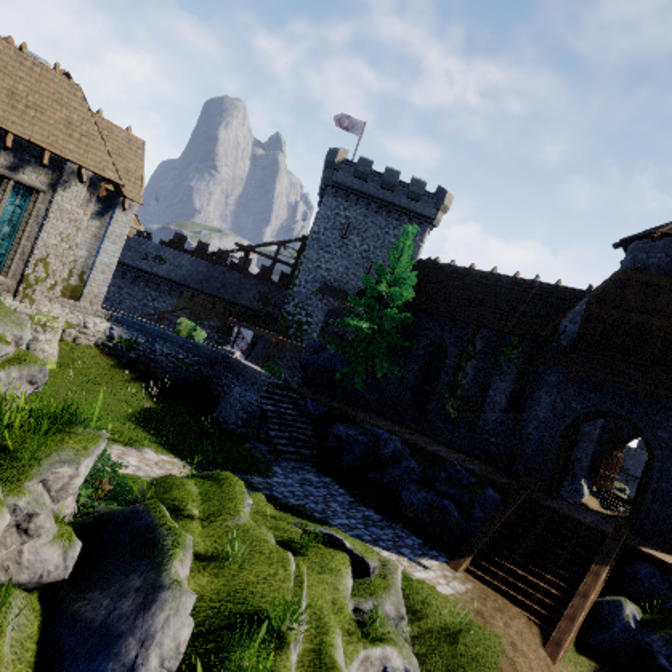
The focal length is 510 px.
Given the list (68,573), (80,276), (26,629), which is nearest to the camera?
(26,629)

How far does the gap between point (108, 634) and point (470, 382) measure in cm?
2089

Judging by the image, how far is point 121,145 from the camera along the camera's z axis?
24.8 meters

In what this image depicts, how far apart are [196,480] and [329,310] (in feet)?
114

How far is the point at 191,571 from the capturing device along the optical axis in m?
8.80

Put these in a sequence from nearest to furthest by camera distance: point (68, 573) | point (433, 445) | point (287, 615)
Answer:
point (68, 573) < point (287, 615) < point (433, 445)

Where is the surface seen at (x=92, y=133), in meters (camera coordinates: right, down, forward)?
(-9.69, -8.10, 20.49)

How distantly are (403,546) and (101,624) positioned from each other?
958 cm

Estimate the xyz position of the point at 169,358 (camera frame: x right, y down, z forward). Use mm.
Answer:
(-7455, 959, 23342)

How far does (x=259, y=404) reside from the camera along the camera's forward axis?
69.3 feet

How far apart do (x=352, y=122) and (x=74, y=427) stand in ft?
141

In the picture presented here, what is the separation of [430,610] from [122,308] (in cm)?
4005

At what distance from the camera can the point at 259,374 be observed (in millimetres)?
21338

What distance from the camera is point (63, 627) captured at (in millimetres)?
6985

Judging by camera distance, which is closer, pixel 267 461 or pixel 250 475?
pixel 250 475

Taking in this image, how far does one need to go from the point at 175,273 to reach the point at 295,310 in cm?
1104

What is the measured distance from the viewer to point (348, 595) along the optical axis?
35.0ft

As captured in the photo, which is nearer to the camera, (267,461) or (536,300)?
(267,461)

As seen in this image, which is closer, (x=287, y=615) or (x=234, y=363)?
(x=287, y=615)

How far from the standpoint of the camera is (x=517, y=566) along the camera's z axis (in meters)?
15.4

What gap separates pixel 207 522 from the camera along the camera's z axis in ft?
33.5

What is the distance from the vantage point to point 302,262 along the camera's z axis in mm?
44927

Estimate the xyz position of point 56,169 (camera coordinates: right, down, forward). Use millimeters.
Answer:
(-10524, -6346, 19516)
